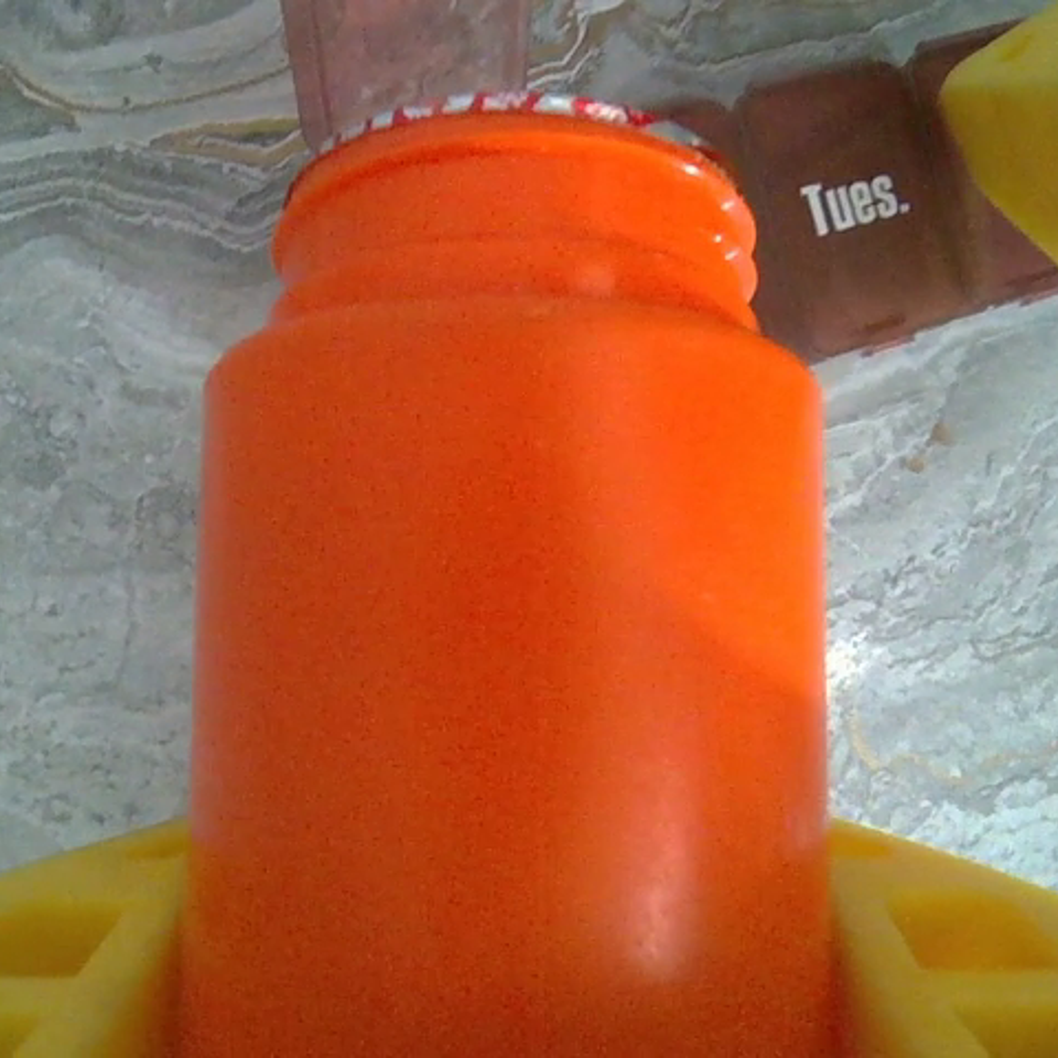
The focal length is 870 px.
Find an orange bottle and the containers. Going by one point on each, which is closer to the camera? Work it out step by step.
Orange bottle: at (508, 620), depth ≈ 5.6 cm
Containers: at (860, 210), depth ≈ 12.0 cm
Comparison: 5.6 < 12.0
Answer: orange bottle
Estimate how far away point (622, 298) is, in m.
0.06
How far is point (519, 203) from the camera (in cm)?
6.3
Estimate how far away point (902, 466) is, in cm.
14.8
